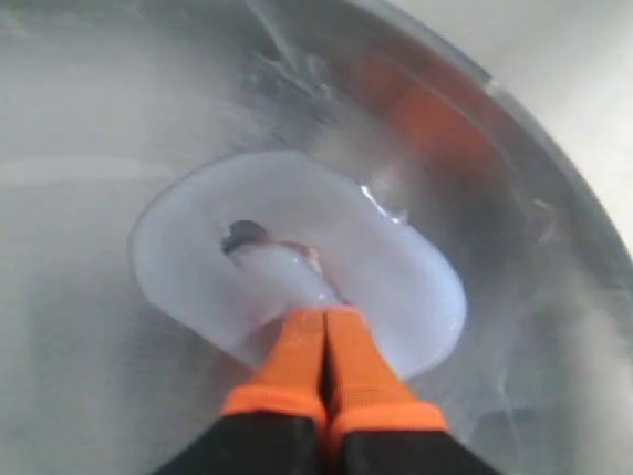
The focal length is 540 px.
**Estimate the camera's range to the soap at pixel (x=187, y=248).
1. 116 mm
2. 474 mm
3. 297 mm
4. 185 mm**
1.

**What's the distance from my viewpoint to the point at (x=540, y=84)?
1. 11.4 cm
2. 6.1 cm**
1.

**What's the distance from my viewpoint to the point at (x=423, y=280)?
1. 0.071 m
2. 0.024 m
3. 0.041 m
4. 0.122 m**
4.

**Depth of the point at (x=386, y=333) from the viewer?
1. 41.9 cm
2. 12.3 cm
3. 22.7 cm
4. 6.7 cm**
2.

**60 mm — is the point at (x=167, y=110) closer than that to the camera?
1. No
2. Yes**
1.

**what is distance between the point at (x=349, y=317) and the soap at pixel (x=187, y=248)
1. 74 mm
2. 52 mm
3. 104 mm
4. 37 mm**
4.

